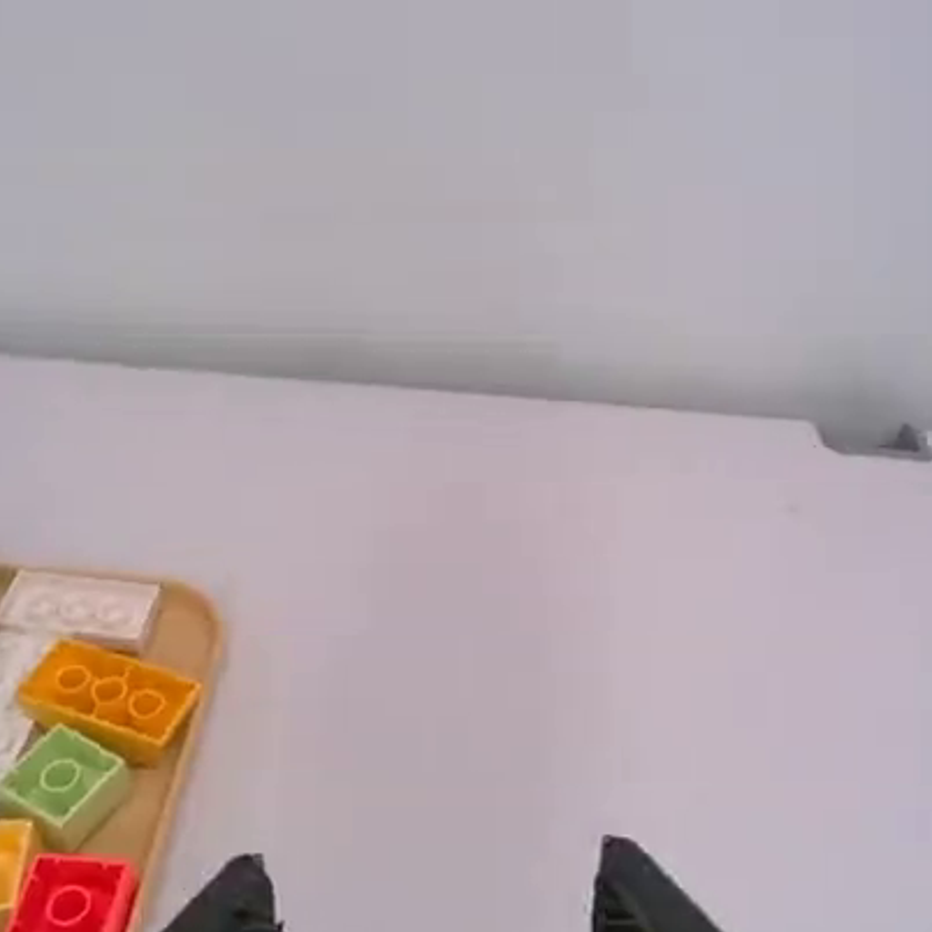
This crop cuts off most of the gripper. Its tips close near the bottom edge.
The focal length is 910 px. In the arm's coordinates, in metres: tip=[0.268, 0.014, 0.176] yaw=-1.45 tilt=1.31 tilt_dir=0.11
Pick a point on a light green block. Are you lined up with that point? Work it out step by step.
Light green block: pixel (63, 787)
Where the gripper would land if lowered vertically: below the picture
Gap right in the picture ~ -0.120 m
Gap up in the picture ~ 0.140 m
Picture right, in the arm's axes = (cos(yaw), sin(yaw)) = (cos(-1.45), sin(-1.45)) = (0.121, -0.993)
Picture up, in the arm's axes = (-sin(yaw), cos(yaw)) = (0.993, 0.121)
Move = gap right * picture right + gap up * picture up = -0.120 * (0.121, -0.993) + 0.140 * (0.993, 0.121) = (0.124, 0.136) m
Goal = tip + move = (0.268, 0.014) + (0.124, 0.136) = (0.392, 0.150) m
Distance to move = sqrt(0.124**2 + 0.136**2) = 0.184 m
Lined up (within 0.02 m)? 0.184 >= 0.02, so no
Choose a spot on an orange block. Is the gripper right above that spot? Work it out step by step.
Orange block: pixel (110, 699)
Where the gripper would land if lowered vertically: below the picture
Gap right in the picture ~ -0.116 m
Gap up in the picture ~ 0.186 m
Picture right, in the arm's axes = (cos(yaw), sin(yaw)) = (cos(-1.45), sin(-1.45)) = (0.121, -0.993)
Picture up, in the arm's axes = (-sin(yaw), cos(yaw)) = (0.993, 0.121)
Move = gap right * picture right + gap up * picture up = -0.116 * (0.121, -0.993) + 0.186 * (0.993, 0.121) = (0.171, 0.138) m
Goal = tip + move = (0.268, 0.014) + (0.171, 0.138) = (0.439, 0.152) m
Distance to move = sqrt(0.171**2 + 0.138**2) = 0.220 m
Lined up (within 0.02 m)? 0.220 >= 0.02, so no
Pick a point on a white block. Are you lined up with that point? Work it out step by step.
White block: pixel (77, 608)
Where the gripper would land if lowered vertically: below the picture
Gap right in the picture ~ -0.144 m
Gap up in the picture ~ 0.237 m
Picture right, in the arm's axes = (cos(yaw), sin(yaw)) = (cos(-1.45), sin(-1.45)) = (0.121, -0.993)
Picture up, in the arm's axes = (-sin(yaw), cos(yaw)) = (0.993, 0.121)
Move = gap right * picture right + gap up * picture up = -0.144 * (0.121, -0.993) + 0.237 * (0.993, 0.121) = (0.218, 0.172) m
Goal = tip + move = (0.268, 0.014) + (0.218, 0.172) = (0.486, 0.186) m
Distance to move = sqrt(0.218**2 + 0.172**2) = 0.278 m
Lined up (within 0.02 m)? 0.278 >= 0.02, so no
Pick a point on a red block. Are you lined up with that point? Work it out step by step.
Red block: pixel (73, 916)
Where the gripper would land if lowered vertically: below the picture
Gap right in the picture ~ -0.106 m
Gap up in the picture ~ 0.096 m
Picture right, in the arm's axes = (cos(yaw), sin(yaw)) = (cos(-1.45), sin(-1.45)) = (0.121, -0.993)
Picture up, in the arm's axes = (-sin(yaw), cos(yaw)) = (0.993, 0.121)
Move = gap right * picture right + gap up * picture up = -0.106 * (0.121, -0.993) + 0.096 * (0.993, 0.121) = (0.083, 0.117) m
Goal = tip + move = (0.268, 0.014) + (0.083, 0.117) = (0.351, 0.131) m
Distance to move = sqrt(0.083**2 + 0.117**2) = 0.143 m
Lined up (within 0.02 m)? 0.143 >= 0.02, so no
